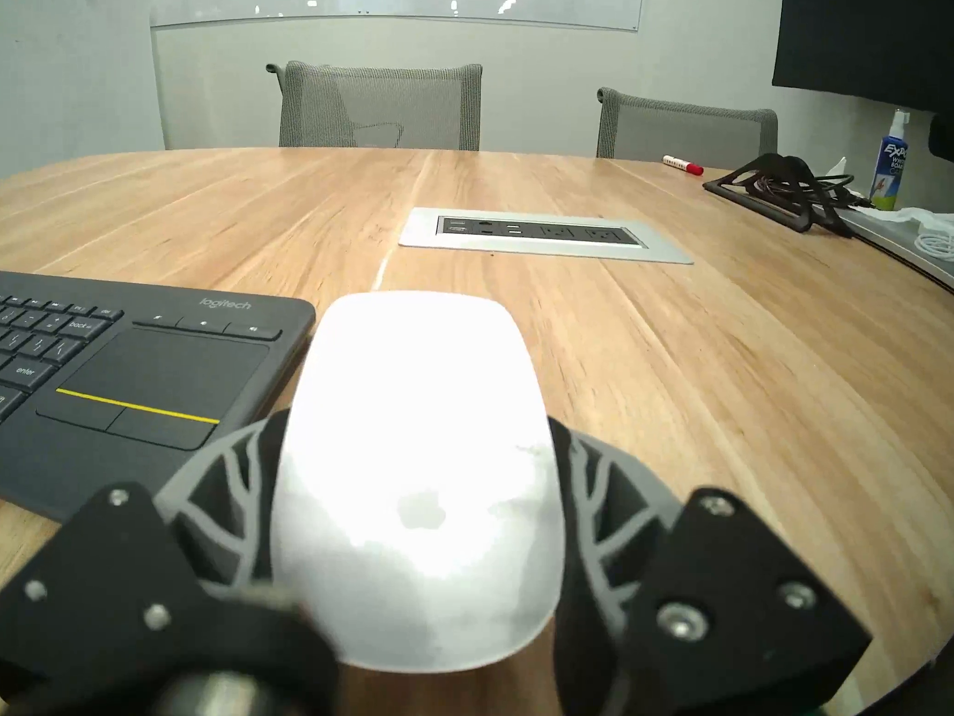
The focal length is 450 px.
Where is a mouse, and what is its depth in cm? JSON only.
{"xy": [417, 531], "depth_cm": 8.8}
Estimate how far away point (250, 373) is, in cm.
18.0
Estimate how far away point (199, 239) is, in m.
0.38
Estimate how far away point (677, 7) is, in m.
1.81
